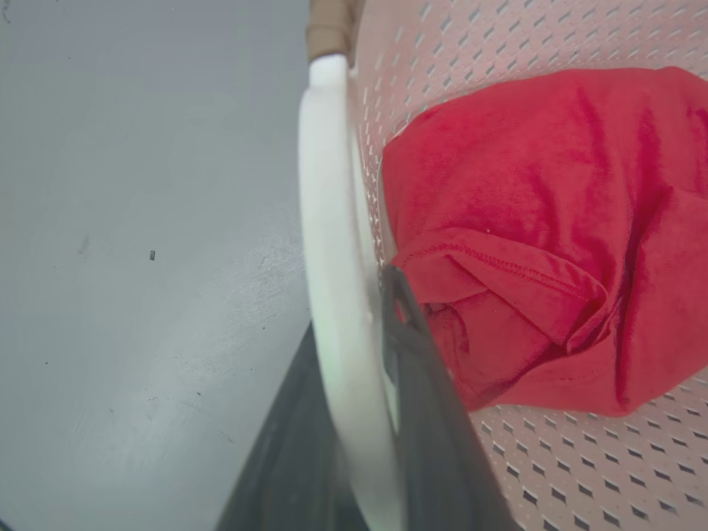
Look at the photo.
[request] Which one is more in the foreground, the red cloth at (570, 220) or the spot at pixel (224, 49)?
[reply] the red cloth at (570, 220)
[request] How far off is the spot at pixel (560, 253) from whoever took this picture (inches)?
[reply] ~8 in
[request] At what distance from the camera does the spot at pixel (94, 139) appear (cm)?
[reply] ~41 cm
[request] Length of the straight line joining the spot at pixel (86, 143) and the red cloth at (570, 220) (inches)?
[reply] ~19 in
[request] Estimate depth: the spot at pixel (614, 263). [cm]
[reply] ~20 cm
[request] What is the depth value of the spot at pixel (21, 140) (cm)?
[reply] ~41 cm
